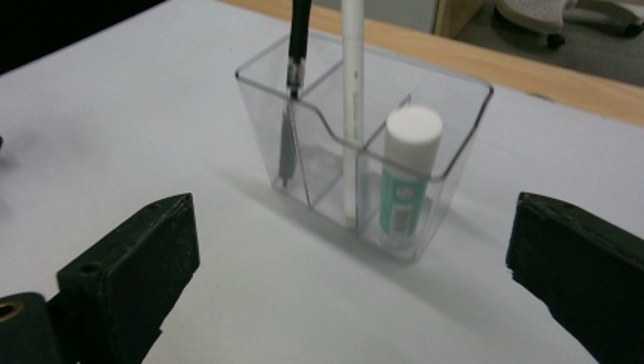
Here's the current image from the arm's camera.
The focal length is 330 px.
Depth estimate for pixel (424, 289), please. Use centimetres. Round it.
The depth is 20 cm.

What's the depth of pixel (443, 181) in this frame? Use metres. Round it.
Roughly 0.15 m.

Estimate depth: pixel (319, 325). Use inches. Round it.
I'd estimate 8 in.

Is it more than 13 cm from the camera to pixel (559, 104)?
Yes.

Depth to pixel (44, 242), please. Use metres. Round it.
I'd say 0.25 m.

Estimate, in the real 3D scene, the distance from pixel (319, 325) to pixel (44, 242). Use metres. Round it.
Best guess: 0.22 m.

